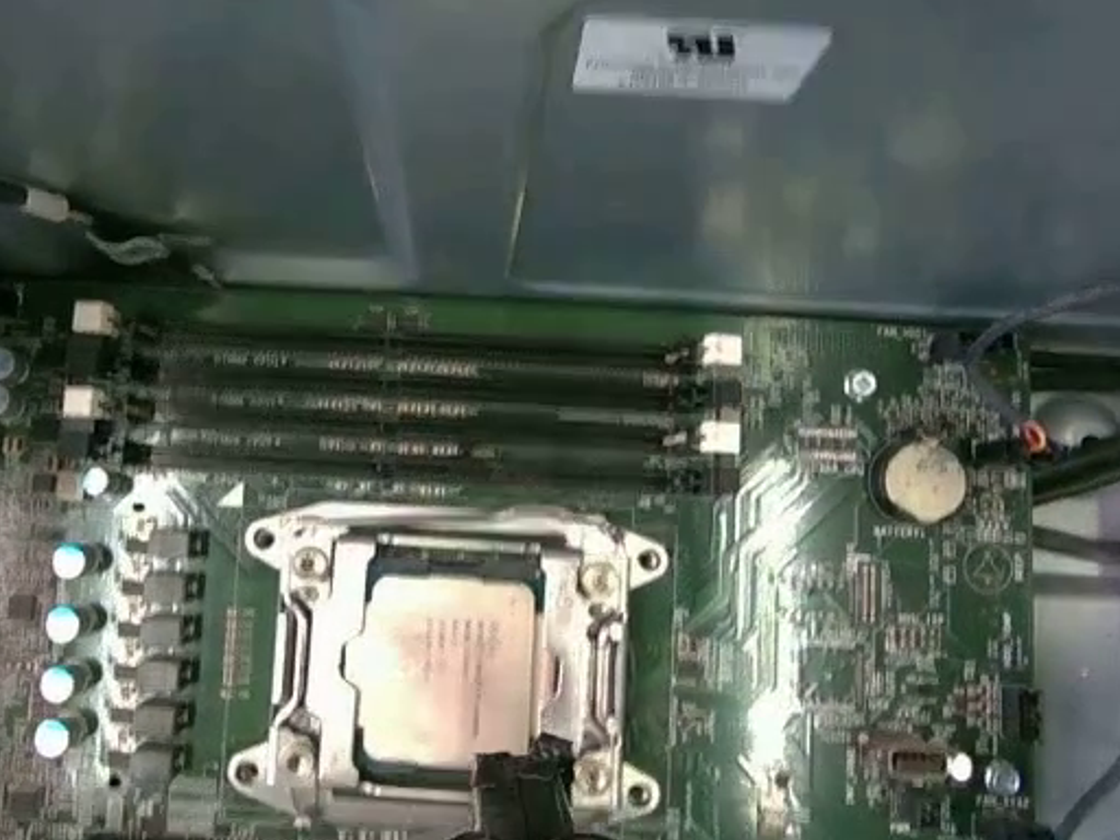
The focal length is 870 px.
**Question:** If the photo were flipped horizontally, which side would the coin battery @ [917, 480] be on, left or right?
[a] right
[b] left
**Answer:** [b] left

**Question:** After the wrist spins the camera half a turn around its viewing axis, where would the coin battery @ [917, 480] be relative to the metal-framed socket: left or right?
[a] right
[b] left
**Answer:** [b] left

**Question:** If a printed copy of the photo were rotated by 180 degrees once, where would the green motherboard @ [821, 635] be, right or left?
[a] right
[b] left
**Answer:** [b] left

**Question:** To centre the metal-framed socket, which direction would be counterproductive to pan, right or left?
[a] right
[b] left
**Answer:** [a] right

